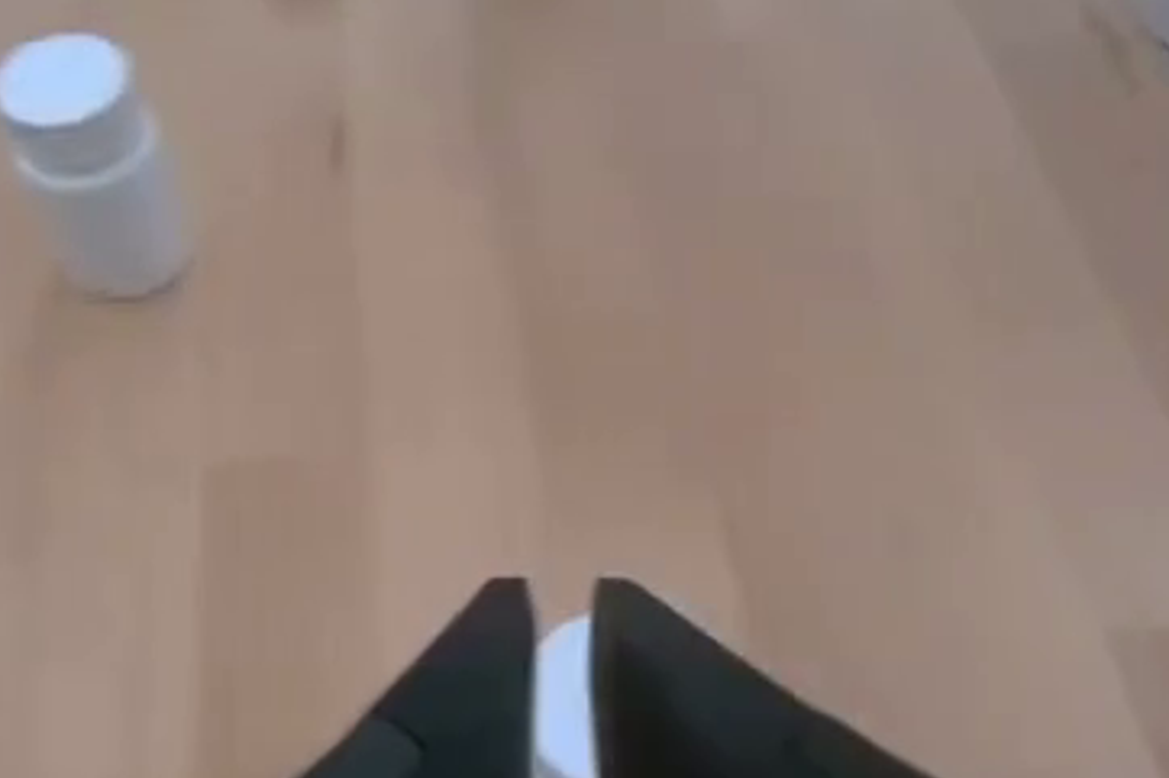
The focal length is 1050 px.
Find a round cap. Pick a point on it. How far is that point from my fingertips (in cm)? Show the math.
Where the fingertips would meet: pixel (558, 645), depth ≈ 10.9 cm
Round cap: pixel (66, 108), depth ≈ 26.7 cm
Ahead = object depth - fingertip depth = 26.7 - 10.9 = 15.8 cm
Right of the fingertips ≈ -11.0 cm
Down from the fingertips ≈ -11.0 cm
Straight-line distance = √(ahead² + right² + down²) = √(15.8² + (-11.0)² + (-11.0)²) = 22.2 cm
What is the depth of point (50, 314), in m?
0.319
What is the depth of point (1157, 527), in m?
0.286
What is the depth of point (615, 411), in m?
0.303
